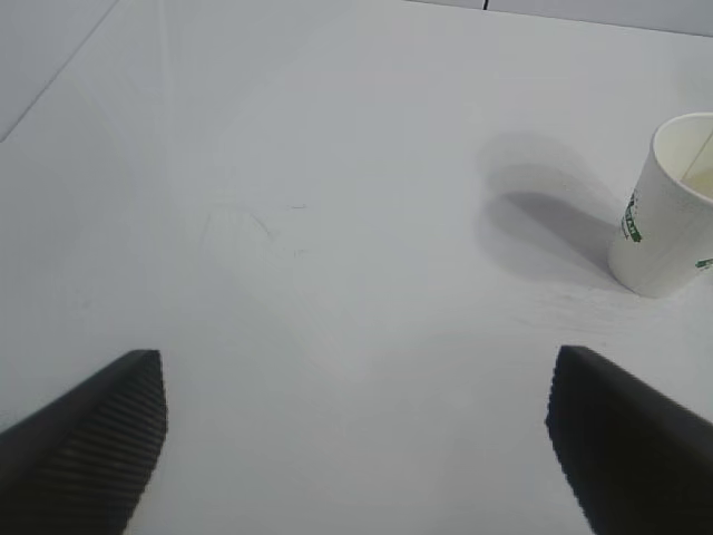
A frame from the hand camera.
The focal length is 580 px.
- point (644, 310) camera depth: 43 cm
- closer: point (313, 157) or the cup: The cup
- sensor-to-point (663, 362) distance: 40 cm
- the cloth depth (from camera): No cloth in this image
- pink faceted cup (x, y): Not in this picture
